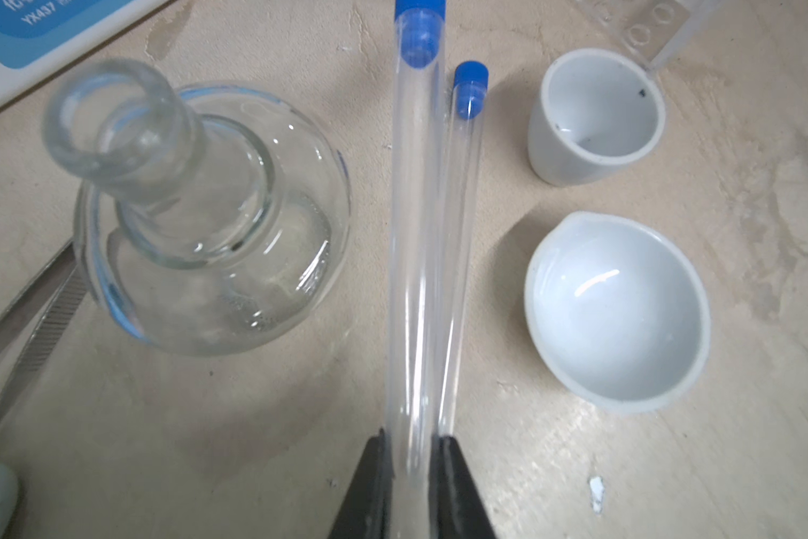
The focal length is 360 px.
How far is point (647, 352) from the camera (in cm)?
13.3
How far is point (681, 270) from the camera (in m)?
0.13
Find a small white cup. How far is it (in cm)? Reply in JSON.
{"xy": [596, 125], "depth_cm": 15.1}
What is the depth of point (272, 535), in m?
0.13
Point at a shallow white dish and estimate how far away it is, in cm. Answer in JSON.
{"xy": [614, 292], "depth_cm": 14.0}
